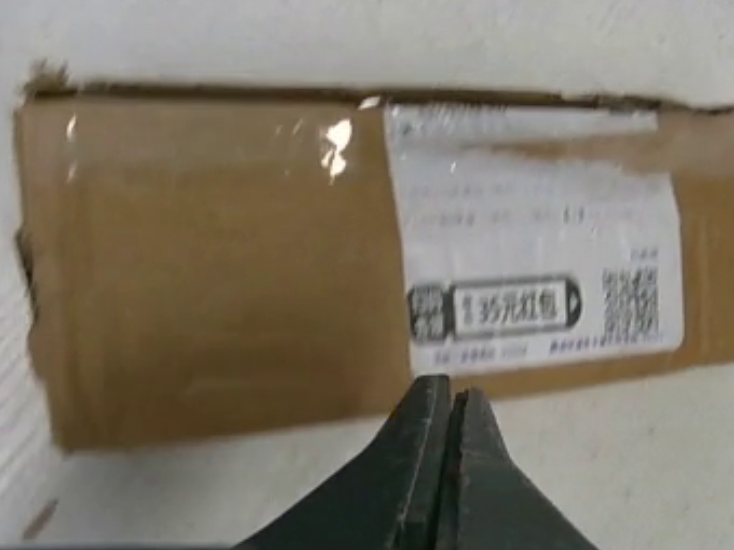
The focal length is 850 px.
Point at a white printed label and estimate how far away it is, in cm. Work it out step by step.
Pixel: (542, 264)
Edge pixels: (525, 109), (552, 362)
Span in pixels = √((552 - 525)² + (362 - 109)²) = 254 px
Real span ≈ 6.2 cm
Depth = focal length × real span / span in pixels = 850 × 6.2 / 254 = 20.7 cm
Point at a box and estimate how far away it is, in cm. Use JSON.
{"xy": [251, 259], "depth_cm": 17.5}
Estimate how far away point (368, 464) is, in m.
0.103
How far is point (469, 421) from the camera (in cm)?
12.0
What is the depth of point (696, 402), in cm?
30.9
